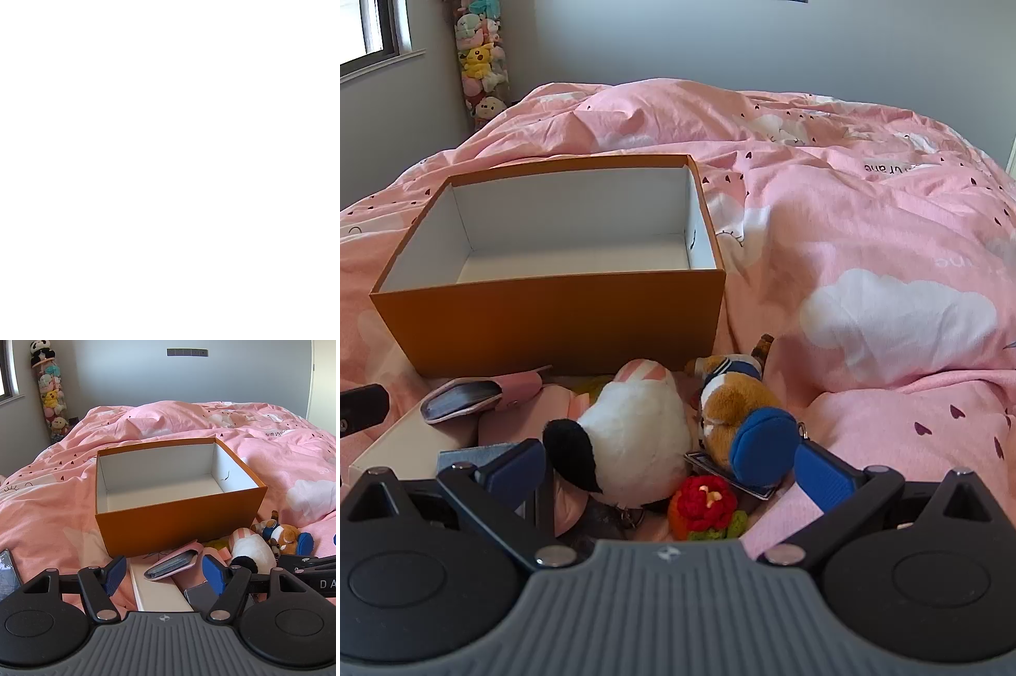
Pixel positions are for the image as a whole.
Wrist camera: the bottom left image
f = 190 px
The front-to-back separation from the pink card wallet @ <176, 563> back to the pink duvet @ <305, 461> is 6 in.
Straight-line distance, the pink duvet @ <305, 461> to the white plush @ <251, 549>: 14 in.
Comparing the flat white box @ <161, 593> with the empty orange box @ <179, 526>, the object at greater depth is the empty orange box.
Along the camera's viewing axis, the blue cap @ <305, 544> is 10 in out.
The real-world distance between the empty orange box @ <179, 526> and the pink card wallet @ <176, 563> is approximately 3 in.
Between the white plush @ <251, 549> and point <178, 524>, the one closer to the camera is the white plush @ <251, 549>.
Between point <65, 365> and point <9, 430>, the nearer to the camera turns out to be point <9, 430>.
